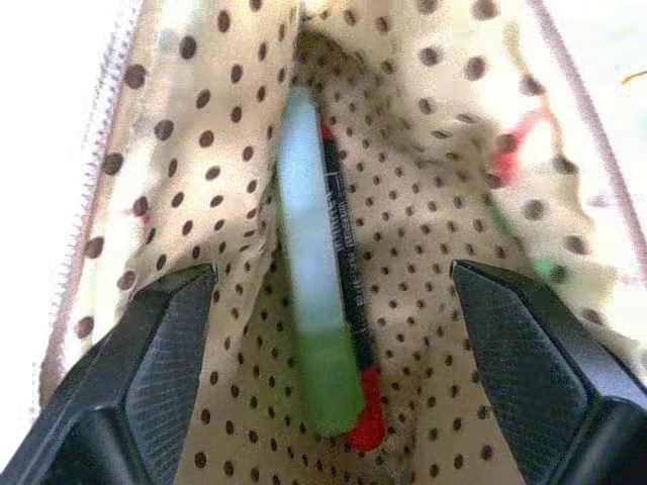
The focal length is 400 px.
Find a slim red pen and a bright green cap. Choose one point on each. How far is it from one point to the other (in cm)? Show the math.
Slim red pen: at (349, 312), depth ~ 15.2 cm
Bright green cap: at (314, 304), depth ~ 13.9 cm
Offset across the image ~ 1.4 cm
Depth offset = 15.2 - 13.9 = 1.3 cm
Total distance = sqrt(offset across the image**2 + depth offset**2) = sqrt(1.4**2 + 1.3**2) = 1.9 cm
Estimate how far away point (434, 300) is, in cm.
15.2
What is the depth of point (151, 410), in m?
0.064
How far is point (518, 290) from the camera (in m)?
0.078
